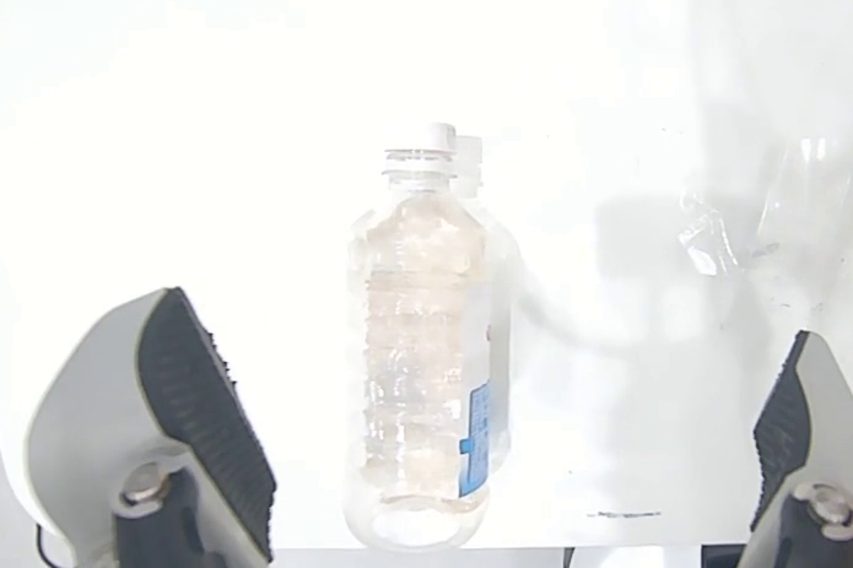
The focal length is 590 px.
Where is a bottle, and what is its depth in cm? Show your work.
Pixel: (420, 255)
Edges: (416, 549), (424, 128)
Span in pixels = sqrt((424 - 416)^2 + (549 - 128)^2) = 421 px
Physical span ≈ 17.3 cm
Depth = focal length * physical span / span in pixels = 590 * 17.3 / 421 = 24.2 cm
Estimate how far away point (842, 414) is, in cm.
10.3
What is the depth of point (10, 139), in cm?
30.2
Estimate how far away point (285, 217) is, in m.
0.293
